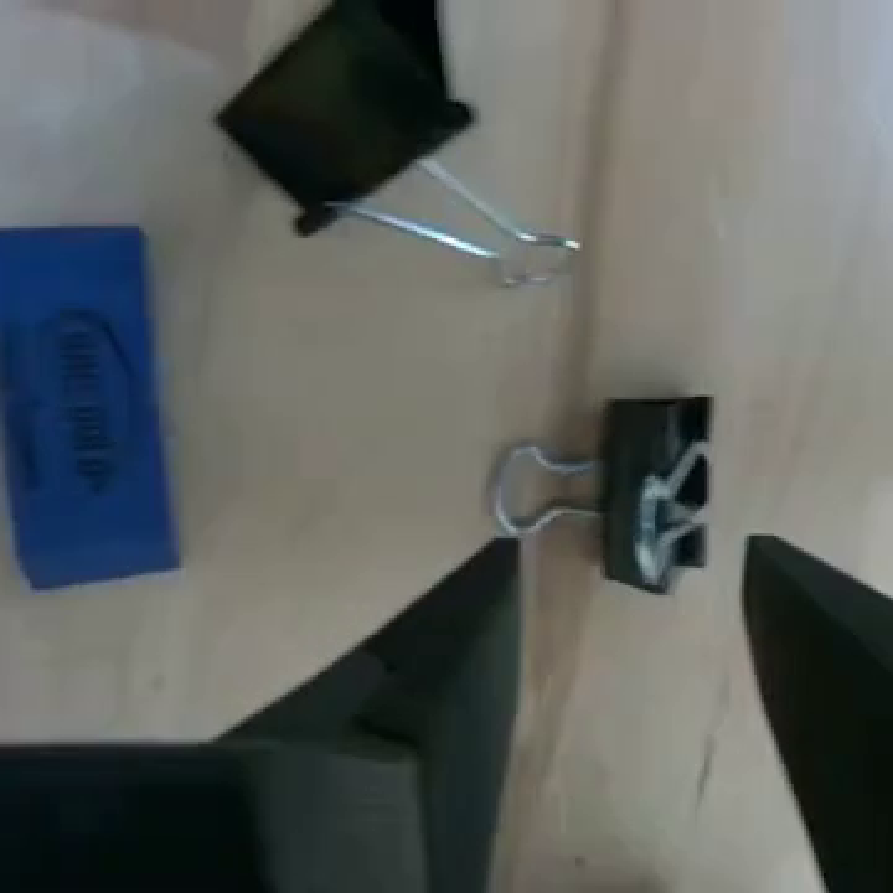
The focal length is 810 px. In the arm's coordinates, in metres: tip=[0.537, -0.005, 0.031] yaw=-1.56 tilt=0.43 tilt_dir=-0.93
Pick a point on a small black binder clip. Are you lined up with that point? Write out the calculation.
Small black binder clip: at (648, 492)
Going straight down, the gripper lands at: (550, 521)
Error right in the picture ≈ 0.015 m
Error up in the picture ≈ 0.006 m
Picture right, in the arm's axes = (cos(yaw), sin(yaw)) = (cos(-1.56), sin(-1.56)) = (0.011, -1.000)
Picture up, in the arm's axes = (-sin(yaw), cos(yaw)) = (1.000, 0.011)
Move = error right × picture right + error up × picture up = 0.015 × (0.011, -1.000) + 0.006 × (1.000, 0.011) = (0.006, -0.015) m
Goal = tip + move = (0.537, -0.005) + (0.006, -0.015) = (0.543, -0.020) m
Distance to move = √(0.006² + (-0.015)²) = 0.016 m
Lined up (within 0.02 m)? 0.016 < 0.02, so yes
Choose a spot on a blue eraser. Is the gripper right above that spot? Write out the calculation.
Blue eraser: at (78, 395)
Going straight down, the gripper lands at: (550, 521)
Error right in the picture ≈ -0.072 m
Error up in the picture ≈ 0.025 m
Picture right, in the arm's axes = (cos(yaw), sin(yaw)) = (cos(-1.56), sin(-1.56)) = (0.011, -1.000)
Picture up, in the arm's axes = (-sin(yaw), cos(yaw)) = (1.000, 0.011)
Move = error right × picture right + error up × picture up = -0.072 × (0.011, -1.000) + 0.025 × (1.000, 0.011) = (0.024, 0.072) m
Goal = tip + move = (0.537, -0.005) + (0.024, 0.072) = (0.561, 0.067) m
Distance to move = √(0.024² + 0.072²) = 0.076 m
Lined up (within 0.02 m)? 0.076 ≥ 0.02, so no
